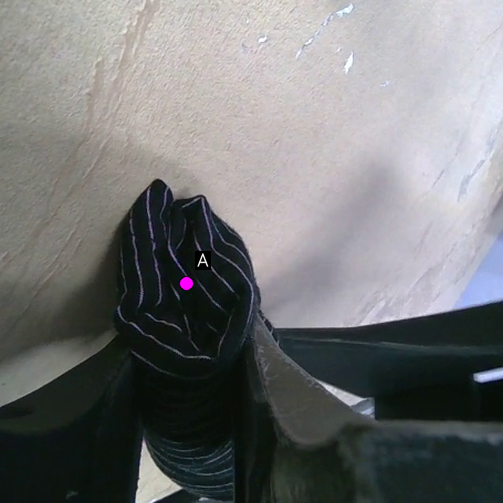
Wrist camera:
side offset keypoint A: left 0.4 centimetres
